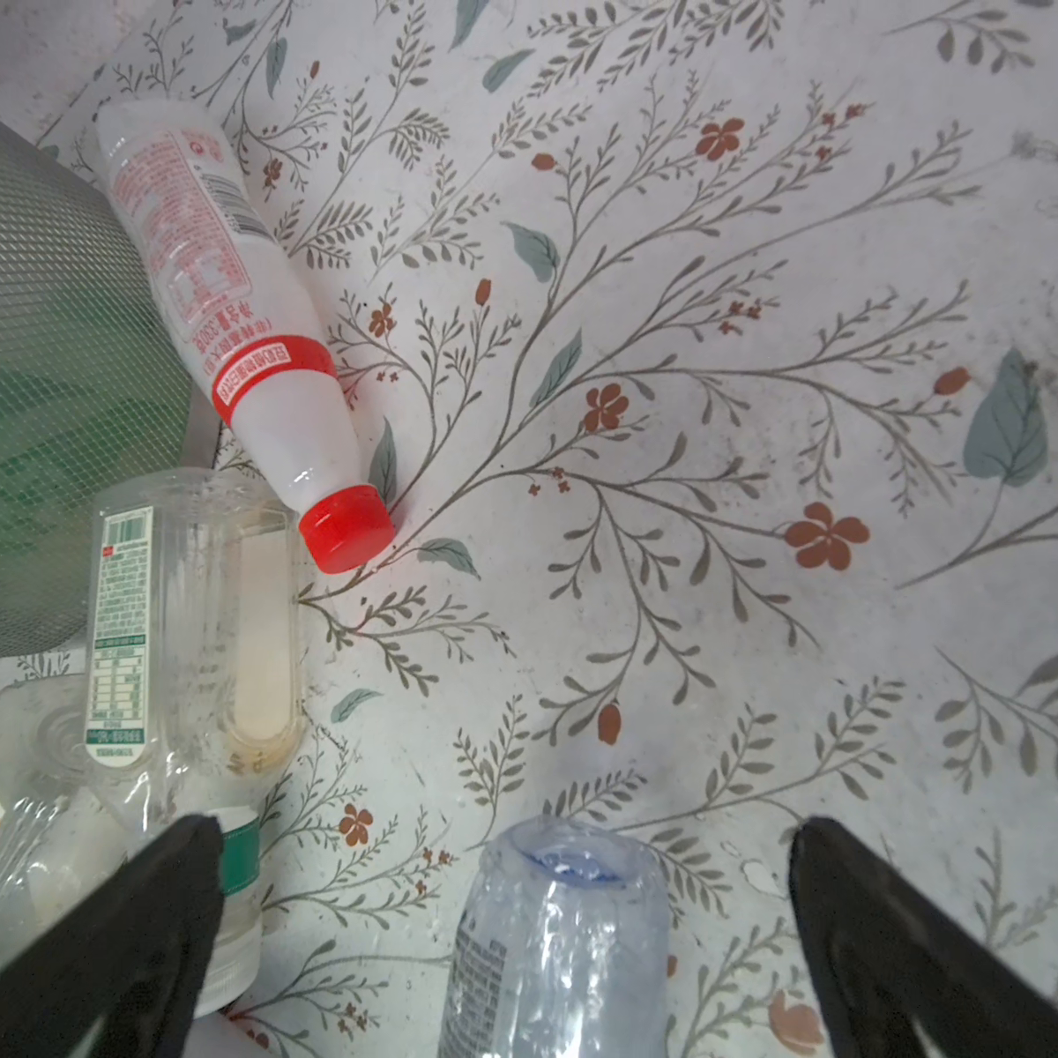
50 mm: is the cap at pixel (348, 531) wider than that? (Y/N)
N
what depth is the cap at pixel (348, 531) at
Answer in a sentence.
The cap at pixel (348, 531) sits about 203 mm away.
